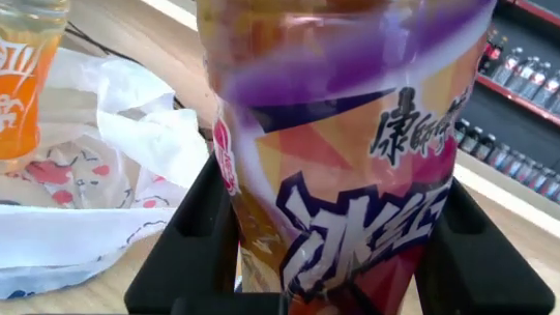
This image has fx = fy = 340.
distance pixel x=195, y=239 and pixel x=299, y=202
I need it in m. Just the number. 0.026
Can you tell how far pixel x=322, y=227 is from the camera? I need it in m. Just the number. 0.072
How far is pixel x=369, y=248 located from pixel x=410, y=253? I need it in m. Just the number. 0.013
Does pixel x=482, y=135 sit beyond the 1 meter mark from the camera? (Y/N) Y
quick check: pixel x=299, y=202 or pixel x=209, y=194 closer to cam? pixel x=299, y=202
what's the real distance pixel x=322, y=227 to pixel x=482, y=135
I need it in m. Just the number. 1.925
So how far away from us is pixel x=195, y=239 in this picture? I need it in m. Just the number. 0.078
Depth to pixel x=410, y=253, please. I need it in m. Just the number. 0.082
